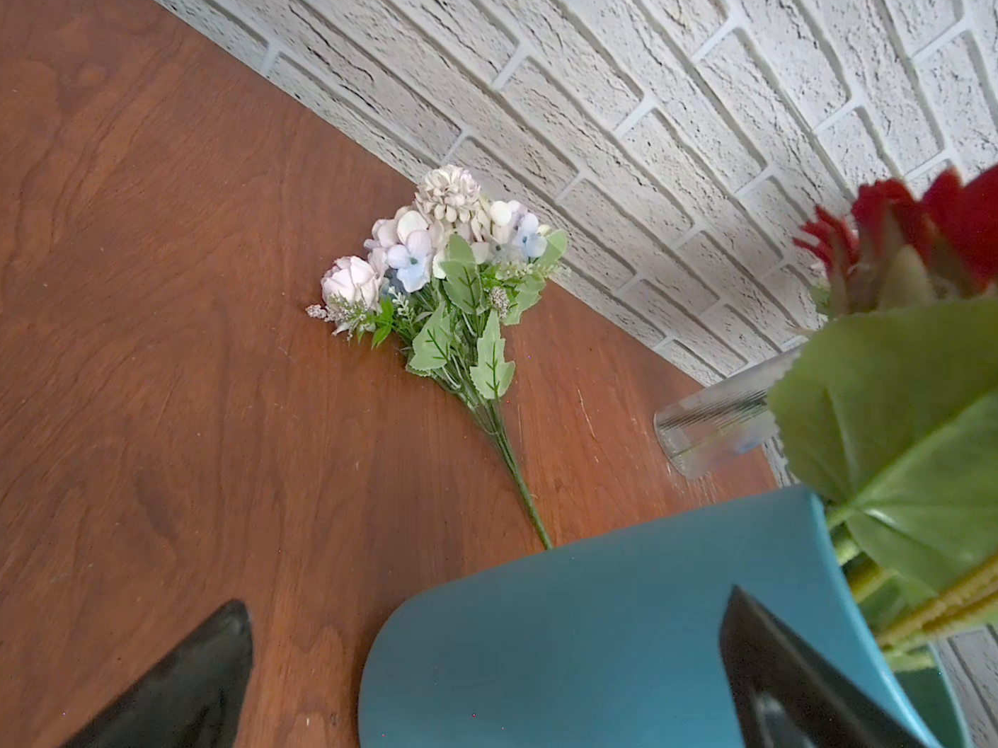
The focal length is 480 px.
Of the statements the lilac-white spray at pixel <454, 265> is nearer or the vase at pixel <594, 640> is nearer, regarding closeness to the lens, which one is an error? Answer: The lilac-white spray is nearer
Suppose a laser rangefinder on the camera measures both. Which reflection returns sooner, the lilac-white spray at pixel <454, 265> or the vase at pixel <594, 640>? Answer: The vase
